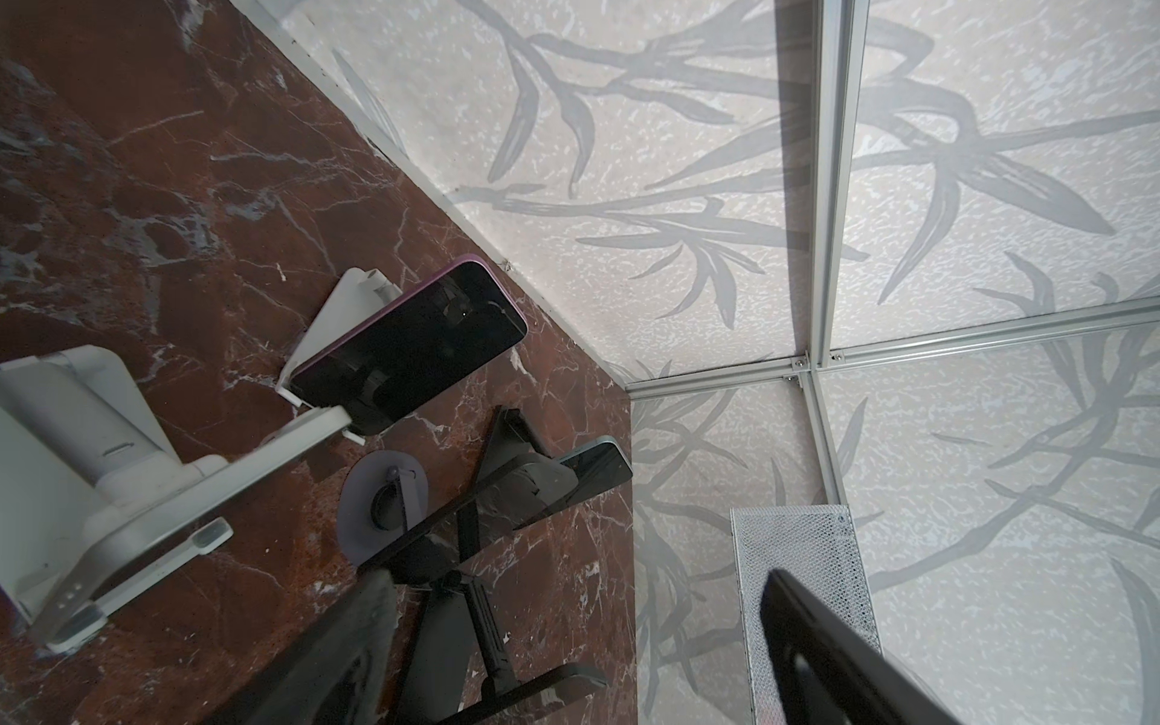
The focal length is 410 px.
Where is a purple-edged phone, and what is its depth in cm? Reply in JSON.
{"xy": [453, 323], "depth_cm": 26.3}
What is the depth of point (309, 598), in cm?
26.8
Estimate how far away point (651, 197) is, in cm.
48.7
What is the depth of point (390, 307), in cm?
24.7
